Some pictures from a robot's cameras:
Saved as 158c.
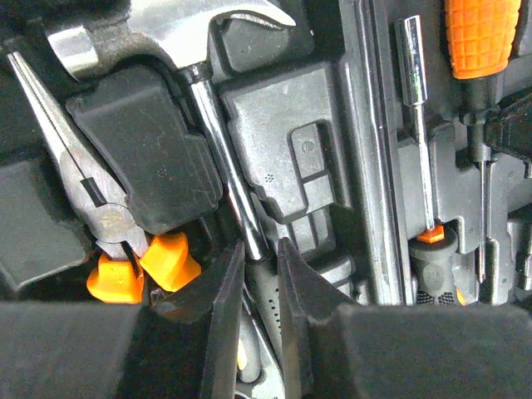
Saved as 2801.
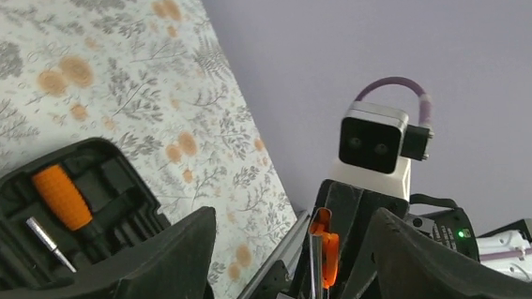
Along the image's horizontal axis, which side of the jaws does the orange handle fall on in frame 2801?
left
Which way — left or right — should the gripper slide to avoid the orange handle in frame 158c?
left
